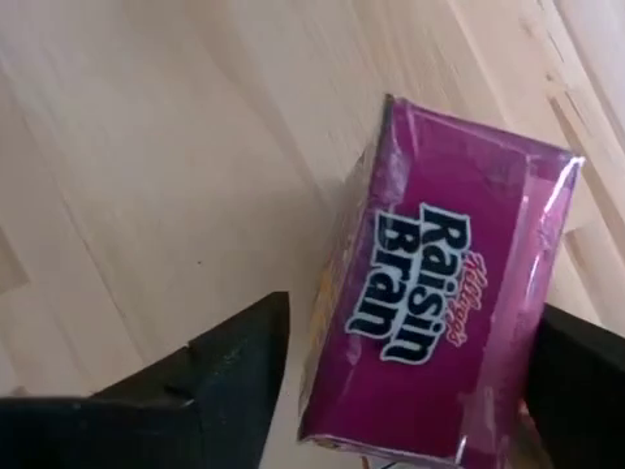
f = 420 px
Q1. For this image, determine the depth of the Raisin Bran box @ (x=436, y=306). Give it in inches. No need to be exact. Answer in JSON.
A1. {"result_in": 3}

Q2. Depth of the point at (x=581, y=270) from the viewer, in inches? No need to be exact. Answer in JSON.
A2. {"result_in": 14}

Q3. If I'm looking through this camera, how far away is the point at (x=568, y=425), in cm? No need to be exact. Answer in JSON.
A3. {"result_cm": 7}

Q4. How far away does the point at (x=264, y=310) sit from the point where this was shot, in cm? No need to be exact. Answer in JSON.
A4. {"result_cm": 9}

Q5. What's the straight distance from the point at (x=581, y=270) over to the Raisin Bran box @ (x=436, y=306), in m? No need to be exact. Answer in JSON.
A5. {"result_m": 0.34}

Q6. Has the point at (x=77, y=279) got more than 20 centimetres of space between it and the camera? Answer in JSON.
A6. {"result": true}

